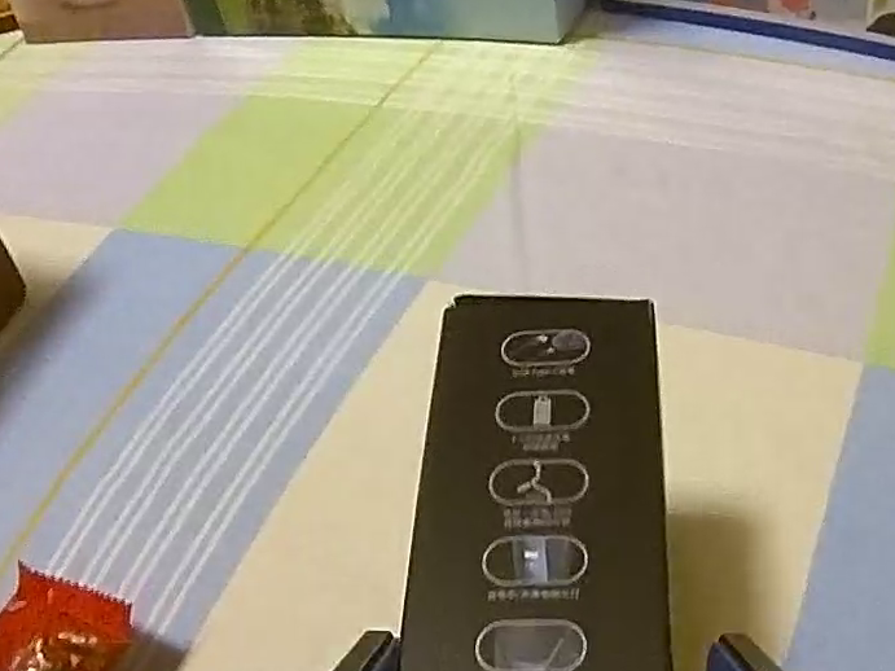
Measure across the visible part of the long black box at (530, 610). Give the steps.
Physical size ≈ 3.8 cm
Endpoints: (404, 610), (666, 610)
Size in pixels = 666 - 404 = 262 px
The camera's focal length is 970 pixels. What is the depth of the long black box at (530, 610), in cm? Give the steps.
Distance from the camera = focal length * physical size / size in pixels = 970 * 3.8 / 262 = 14.1 cm
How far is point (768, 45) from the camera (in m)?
0.41
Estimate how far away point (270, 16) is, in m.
0.44
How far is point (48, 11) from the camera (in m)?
0.47
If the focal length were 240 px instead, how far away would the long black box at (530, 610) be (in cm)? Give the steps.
Distance from the camera = focal length * physical size / size in pixels = 240 * 3.8 / 262 = 3.5 cm
